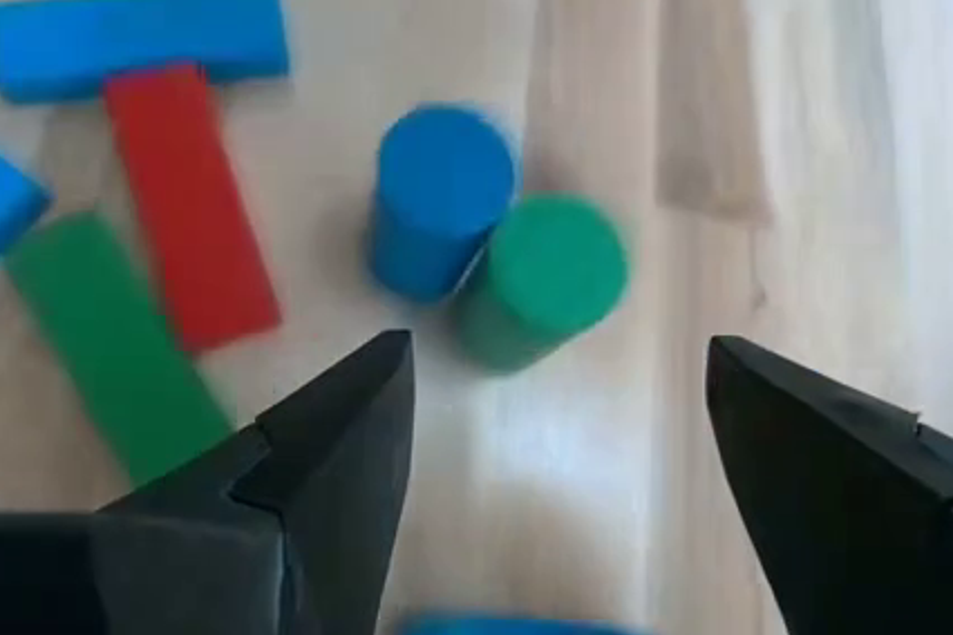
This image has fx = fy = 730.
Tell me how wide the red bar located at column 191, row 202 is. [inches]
1.0
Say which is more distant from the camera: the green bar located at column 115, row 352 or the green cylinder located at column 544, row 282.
green bar
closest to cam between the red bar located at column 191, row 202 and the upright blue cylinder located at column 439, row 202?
upright blue cylinder
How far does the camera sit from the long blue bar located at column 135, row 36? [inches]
7.7
